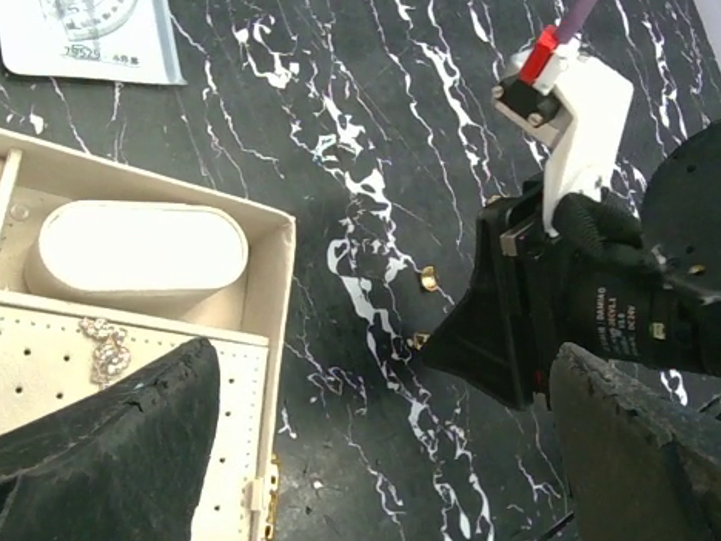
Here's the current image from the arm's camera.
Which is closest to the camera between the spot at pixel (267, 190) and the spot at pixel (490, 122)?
spot at pixel (267, 190)
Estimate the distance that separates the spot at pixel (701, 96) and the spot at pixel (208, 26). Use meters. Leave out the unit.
0.511
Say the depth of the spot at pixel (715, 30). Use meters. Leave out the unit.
0.693
